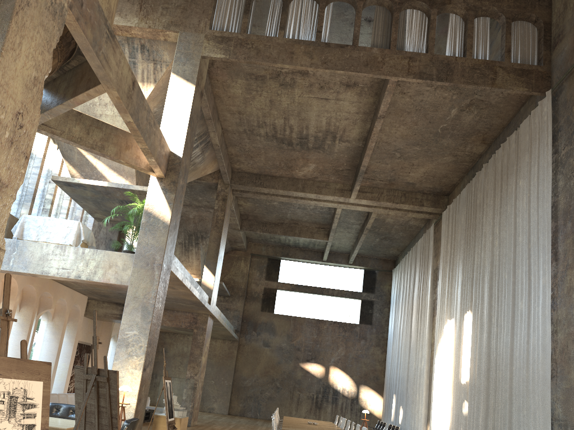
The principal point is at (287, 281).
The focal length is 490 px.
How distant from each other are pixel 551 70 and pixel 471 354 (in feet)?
23.8

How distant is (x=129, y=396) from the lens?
9639 mm

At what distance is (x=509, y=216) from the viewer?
39.7 feet

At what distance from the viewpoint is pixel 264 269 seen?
27494mm

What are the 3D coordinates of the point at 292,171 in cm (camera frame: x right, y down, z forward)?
(21, -402, 1791)

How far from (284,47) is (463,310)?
8834 millimetres

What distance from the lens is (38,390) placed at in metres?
3.45

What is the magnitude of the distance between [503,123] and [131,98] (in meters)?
10.0

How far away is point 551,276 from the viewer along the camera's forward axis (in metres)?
10.1

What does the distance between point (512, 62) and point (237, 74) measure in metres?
6.72

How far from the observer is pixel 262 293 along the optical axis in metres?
27.2

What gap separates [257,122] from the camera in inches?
590

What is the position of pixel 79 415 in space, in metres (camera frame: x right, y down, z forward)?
(-2.06, 1.33, 4.89)

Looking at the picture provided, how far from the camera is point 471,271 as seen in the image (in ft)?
46.8

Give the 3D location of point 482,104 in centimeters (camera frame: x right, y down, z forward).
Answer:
(505, -457, 1270)

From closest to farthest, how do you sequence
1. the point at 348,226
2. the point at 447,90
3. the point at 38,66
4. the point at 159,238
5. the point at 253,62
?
the point at 38,66
the point at 159,238
the point at 253,62
the point at 447,90
the point at 348,226

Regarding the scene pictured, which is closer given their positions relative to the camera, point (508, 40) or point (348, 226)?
point (508, 40)

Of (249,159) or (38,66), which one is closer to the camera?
(38,66)

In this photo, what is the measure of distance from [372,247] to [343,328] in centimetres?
467

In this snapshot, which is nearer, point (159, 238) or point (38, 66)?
point (38, 66)

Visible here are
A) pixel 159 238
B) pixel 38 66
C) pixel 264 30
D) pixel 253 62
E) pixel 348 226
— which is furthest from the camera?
pixel 348 226

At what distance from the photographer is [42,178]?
48635 mm

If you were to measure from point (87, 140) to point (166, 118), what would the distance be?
6.53ft
